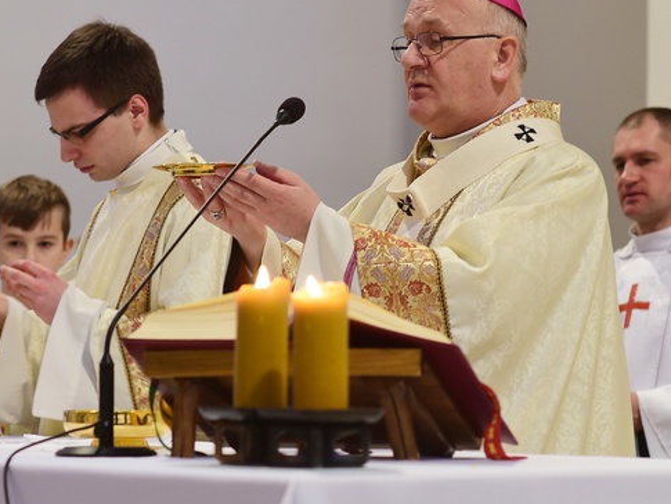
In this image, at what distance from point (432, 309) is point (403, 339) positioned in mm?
2439

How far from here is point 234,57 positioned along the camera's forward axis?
1645 centimetres

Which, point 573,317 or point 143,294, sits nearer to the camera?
point 573,317

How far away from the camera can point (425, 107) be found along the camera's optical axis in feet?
25.7

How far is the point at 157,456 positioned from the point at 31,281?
336 centimetres

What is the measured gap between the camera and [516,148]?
301 inches

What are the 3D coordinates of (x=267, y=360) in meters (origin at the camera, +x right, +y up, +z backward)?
(-0.09, -0.14, -3.76)

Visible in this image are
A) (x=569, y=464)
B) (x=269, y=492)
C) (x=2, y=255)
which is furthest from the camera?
(x=2, y=255)

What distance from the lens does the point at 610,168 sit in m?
15.0

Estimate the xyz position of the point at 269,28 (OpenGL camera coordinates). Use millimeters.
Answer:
(-377, 1269, -16718)

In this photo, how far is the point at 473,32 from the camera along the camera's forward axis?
25.8 feet

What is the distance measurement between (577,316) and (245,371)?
3.30 metres

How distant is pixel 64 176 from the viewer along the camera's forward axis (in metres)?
15.6

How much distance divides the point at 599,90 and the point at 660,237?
2.65m

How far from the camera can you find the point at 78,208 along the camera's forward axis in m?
15.5

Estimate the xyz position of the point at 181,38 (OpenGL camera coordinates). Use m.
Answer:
(-0.85, 1.18, -16.20)

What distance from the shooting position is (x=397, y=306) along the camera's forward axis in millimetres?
6489

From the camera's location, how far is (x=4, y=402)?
337 inches

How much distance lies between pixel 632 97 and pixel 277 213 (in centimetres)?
844

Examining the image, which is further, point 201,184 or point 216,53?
point 216,53

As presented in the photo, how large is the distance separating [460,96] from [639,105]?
6783 mm

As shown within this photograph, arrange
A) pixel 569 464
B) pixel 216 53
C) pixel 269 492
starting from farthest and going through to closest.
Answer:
pixel 216 53
pixel 569 464
pixel 269 492

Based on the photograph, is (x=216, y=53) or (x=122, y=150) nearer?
(x=122, y=150)
